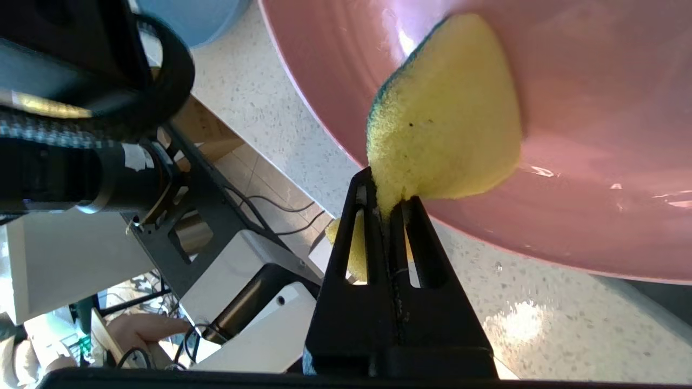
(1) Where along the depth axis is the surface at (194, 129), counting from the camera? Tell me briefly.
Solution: About 141.8 centimetres from the camera.
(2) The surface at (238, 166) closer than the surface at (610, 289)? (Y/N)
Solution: N.
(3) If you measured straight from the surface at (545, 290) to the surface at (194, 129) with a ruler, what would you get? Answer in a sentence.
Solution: My estimate is 144.3 centimetres.
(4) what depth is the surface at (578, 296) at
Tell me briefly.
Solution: 22.1 centimetres.
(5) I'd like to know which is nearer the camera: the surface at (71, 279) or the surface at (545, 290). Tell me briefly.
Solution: Going with the surface at (545, 290).
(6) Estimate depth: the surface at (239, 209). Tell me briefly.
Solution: About 43.1 centimetres from the camera.
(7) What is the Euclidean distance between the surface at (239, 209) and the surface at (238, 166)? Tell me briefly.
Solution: ~136.2 centimetres
